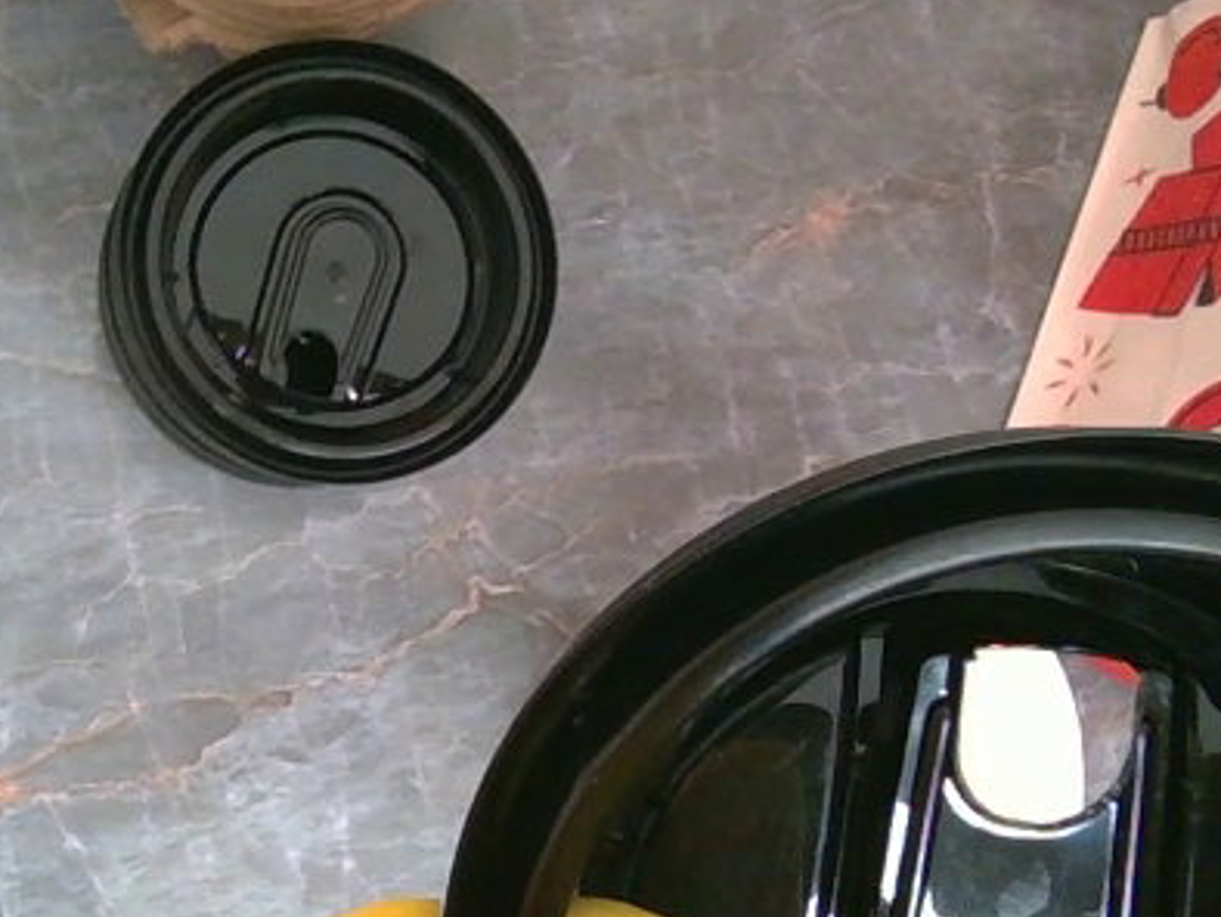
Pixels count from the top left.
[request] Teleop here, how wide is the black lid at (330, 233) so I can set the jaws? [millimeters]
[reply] 91mm.
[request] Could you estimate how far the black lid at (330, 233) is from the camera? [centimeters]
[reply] 26.2cm.
